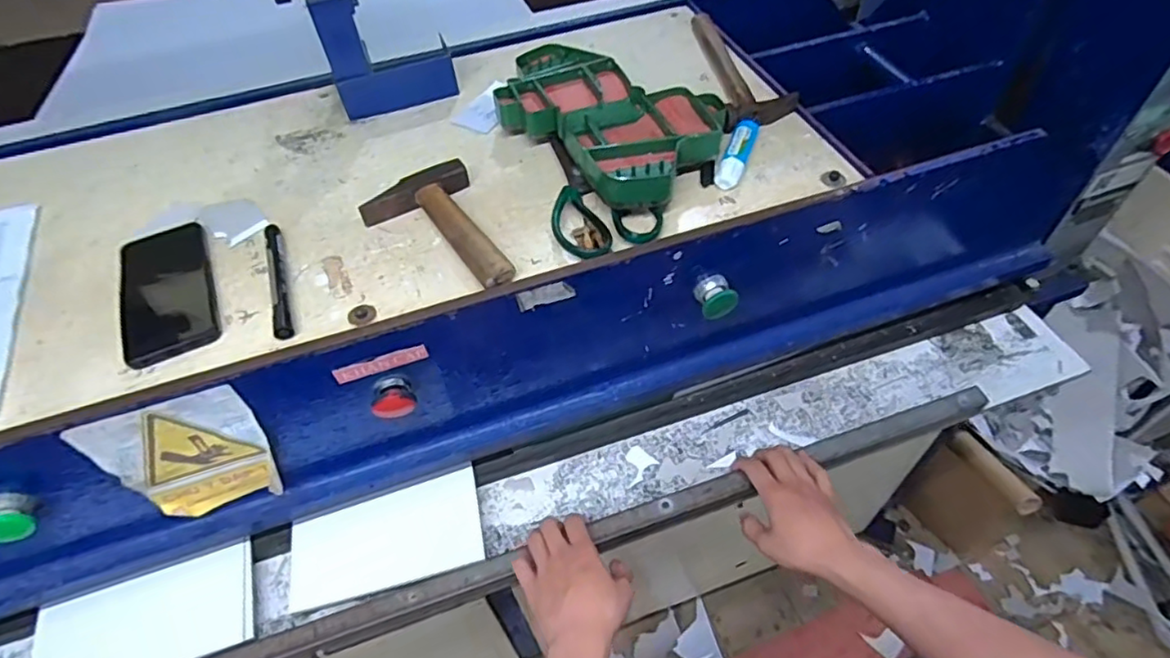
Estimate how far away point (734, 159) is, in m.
0.636
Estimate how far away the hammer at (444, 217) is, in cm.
58.4
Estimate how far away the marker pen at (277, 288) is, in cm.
57.0
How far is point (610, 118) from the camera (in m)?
0.653
